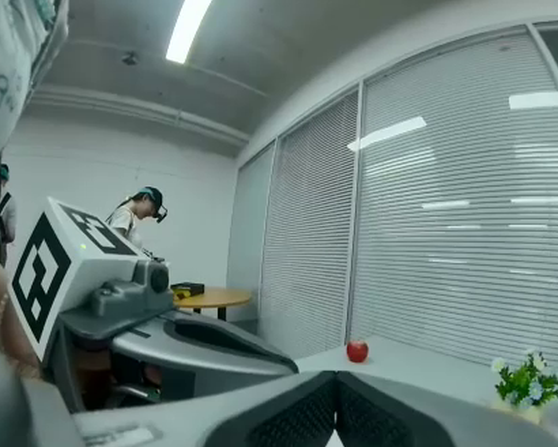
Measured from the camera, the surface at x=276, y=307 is 1.69 m away.
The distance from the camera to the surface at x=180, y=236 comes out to 2.83 m.
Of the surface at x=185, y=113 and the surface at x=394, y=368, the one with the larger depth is the surface at x=185, y=113.
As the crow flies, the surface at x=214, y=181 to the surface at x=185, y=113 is 1.00 m.
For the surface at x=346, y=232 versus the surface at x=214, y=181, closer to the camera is the surface at x=346, y=232.
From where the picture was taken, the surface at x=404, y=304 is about 0.78 m away.
